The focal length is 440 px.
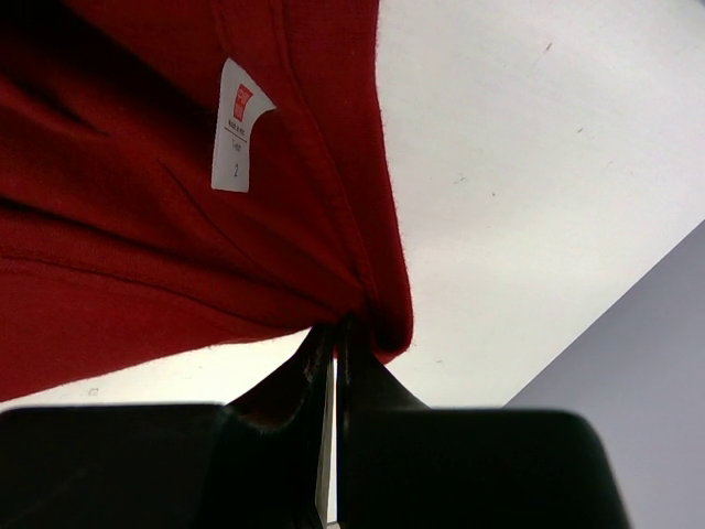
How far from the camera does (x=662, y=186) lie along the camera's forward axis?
210 mm

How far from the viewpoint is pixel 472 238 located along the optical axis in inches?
7.45

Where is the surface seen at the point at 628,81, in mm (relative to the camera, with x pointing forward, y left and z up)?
(155, -98, 67)

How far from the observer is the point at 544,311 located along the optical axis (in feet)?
0.871

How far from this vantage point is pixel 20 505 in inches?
1.17

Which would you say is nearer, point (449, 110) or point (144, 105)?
point (144, 105)

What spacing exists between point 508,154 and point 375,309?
0.076 meters

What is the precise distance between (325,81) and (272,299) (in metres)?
0.073

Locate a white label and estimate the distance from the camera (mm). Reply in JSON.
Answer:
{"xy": [240, 123], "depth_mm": 110}

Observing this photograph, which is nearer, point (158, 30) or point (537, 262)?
point (158, 30)

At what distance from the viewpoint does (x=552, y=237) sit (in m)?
0.209

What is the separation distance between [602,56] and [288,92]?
0.109 metres

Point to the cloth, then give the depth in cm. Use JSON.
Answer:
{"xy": [165, 243], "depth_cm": 12.6}

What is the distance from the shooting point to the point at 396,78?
4.91 inches

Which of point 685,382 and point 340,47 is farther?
point 685,382

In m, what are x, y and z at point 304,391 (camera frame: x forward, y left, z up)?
(0.083, 0.010, -0.024)

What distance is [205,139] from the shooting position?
11.2cm

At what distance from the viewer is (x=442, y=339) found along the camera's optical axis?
246mm

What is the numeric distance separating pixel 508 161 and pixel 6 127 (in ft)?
0.498
